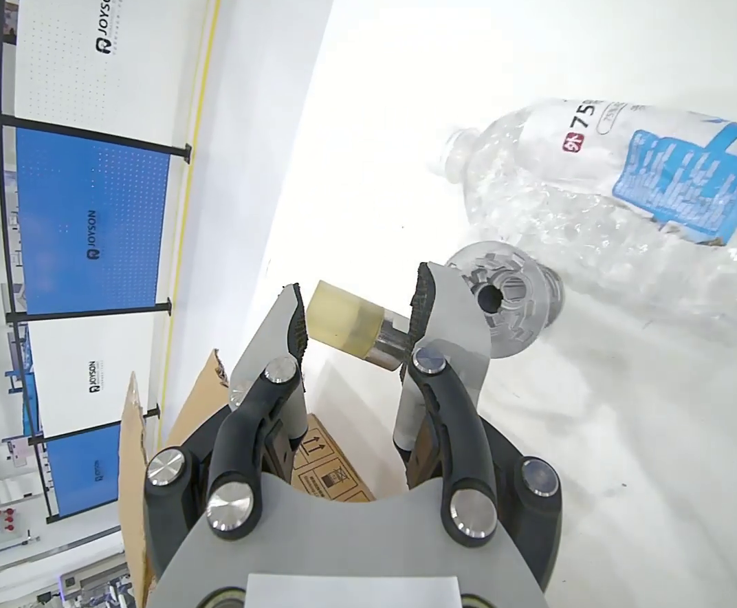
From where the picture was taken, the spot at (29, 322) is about 2.3 m away.
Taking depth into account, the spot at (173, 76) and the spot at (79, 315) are 2.0 m apart.
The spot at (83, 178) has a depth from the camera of 2.1 m.
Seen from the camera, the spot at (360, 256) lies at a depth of 0.3 m.
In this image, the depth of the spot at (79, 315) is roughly 2.5 m.
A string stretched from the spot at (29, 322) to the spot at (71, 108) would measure 1.6 m.
